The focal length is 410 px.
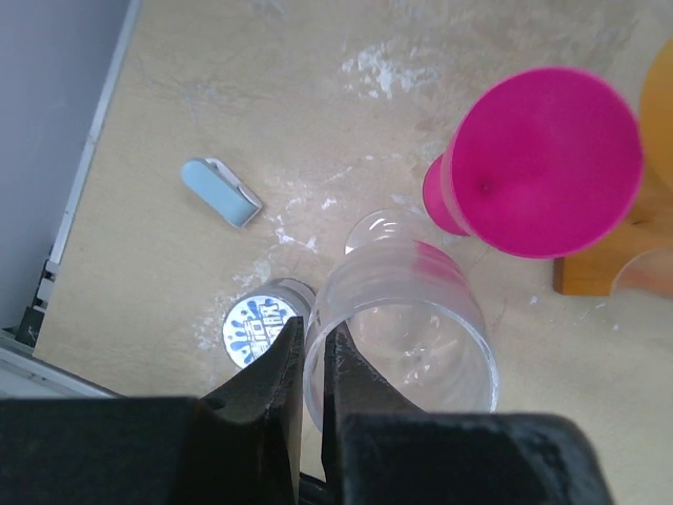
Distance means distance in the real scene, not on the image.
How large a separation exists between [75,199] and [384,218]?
0.969ft

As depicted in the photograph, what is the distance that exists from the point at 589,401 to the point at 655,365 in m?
0.061

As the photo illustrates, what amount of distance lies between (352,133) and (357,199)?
56 millimetres

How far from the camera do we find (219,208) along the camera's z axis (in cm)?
32.3

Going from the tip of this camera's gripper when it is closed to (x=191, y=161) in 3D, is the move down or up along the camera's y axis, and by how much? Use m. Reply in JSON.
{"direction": "up", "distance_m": 0.096}

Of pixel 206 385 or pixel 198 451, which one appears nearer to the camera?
pixel 198 451

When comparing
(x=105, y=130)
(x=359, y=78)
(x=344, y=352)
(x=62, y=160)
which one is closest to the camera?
(x=344, y=352)

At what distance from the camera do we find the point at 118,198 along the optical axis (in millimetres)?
369

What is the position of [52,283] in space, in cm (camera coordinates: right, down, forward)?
(-28.7, 2.7, 40.1)

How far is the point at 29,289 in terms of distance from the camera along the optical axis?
41.1 centimetres

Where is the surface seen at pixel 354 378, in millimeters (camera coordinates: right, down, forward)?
(3, 26, 89)

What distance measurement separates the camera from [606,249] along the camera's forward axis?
1.043 feet

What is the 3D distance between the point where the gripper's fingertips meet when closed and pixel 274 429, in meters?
0.093

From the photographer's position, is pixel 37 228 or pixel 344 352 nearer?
pixel 344 352

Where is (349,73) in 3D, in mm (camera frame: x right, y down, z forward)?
(7, -153, 342)

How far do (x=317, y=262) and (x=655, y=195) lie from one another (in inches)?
10.72

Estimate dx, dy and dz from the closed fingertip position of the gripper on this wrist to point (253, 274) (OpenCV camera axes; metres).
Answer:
(-0.070, -0.009, 0.215)

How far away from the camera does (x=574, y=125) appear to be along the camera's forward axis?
0.660 ft

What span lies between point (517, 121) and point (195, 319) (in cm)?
30.4

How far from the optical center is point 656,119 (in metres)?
0.161

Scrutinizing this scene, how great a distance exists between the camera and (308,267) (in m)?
0.358

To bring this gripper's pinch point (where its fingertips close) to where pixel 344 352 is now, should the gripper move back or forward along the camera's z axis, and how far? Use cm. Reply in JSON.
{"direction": "back", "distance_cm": 4.3}

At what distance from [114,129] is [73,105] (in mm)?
59

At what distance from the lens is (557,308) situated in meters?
0.343

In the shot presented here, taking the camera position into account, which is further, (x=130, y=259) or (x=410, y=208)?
(x=130, y=259)

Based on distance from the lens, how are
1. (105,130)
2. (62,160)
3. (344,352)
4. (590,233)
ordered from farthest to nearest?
(62,160) → (105,130) → (590,233) → (344,352)

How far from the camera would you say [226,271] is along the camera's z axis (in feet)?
1.199
